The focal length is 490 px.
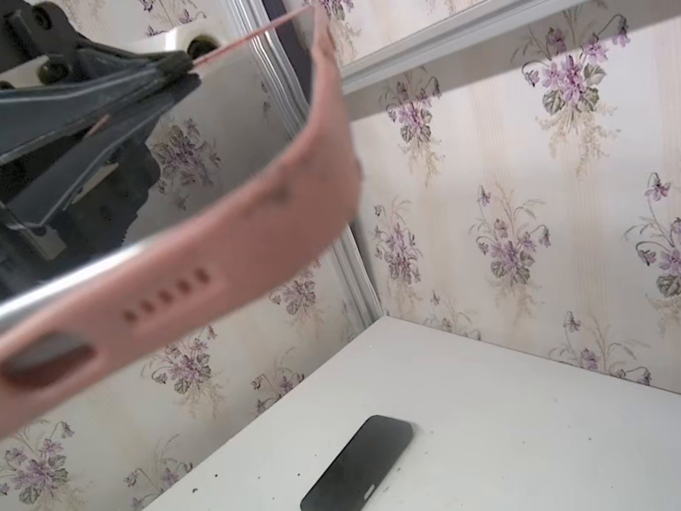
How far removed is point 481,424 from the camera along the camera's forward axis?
0.553 m

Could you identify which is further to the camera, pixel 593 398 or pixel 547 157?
pixel 547 157

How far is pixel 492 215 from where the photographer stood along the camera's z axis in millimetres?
645

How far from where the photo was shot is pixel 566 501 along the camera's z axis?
1.394ft

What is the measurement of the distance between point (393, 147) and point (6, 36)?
0.601m

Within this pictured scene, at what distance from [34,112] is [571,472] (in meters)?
0.490

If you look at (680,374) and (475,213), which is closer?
(680,374)

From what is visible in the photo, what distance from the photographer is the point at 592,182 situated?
52.4cm

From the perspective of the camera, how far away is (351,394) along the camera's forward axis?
2.329 ft

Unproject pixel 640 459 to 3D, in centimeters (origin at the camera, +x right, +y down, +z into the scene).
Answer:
(27.9, 17.8, 43.3)

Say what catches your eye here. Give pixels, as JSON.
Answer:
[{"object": "phone case", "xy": [174, 300]}]

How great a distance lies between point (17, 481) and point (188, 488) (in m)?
0.221

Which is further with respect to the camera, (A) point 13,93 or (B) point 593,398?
(B) point 593,398

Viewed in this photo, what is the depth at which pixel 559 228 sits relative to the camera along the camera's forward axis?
1.875ft

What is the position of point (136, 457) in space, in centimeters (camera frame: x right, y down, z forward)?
(-30.6, 28.8, 72.2)

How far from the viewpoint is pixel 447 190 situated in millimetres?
698

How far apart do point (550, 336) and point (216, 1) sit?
655 millimetres

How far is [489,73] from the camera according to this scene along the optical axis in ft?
1.905
